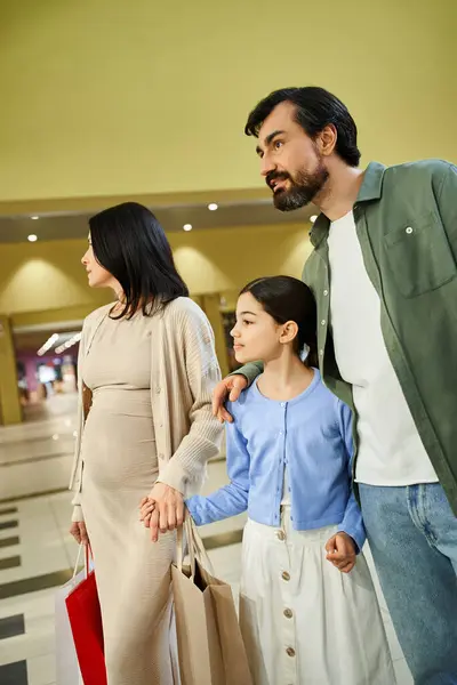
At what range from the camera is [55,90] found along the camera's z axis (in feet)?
19.6

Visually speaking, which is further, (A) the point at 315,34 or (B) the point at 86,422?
(A) the point at 315,34

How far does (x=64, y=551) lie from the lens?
14.4ft

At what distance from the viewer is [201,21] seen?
6195mm

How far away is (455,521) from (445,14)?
22.2 feet

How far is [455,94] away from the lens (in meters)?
6.88

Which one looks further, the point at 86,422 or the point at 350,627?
the point at 86,422

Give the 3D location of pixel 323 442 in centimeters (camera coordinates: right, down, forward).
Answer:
(22, 23, 148)

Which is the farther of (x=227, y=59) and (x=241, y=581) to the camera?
(x=227, y=59)

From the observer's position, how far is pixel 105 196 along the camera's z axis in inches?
246

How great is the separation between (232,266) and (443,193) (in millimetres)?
13196

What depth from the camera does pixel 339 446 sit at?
1503 mm

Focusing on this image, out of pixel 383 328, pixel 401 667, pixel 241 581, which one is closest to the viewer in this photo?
pixel 383 328

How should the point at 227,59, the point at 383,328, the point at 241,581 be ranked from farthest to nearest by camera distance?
the point at 227,59 > the point at 241,581 > the point at 383,328

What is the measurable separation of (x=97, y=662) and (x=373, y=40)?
6.46m

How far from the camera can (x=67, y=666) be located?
183 centimetres

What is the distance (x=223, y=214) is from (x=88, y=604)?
435 inches

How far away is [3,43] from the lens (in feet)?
19.0

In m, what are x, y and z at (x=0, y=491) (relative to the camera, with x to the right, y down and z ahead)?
(-2.44, 1.60, 6.87)

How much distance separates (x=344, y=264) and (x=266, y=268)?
531 inches

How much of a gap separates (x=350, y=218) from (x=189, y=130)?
17.5ft

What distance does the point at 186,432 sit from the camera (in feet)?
5.74

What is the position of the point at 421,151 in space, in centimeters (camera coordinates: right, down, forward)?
(207, -206, 688)
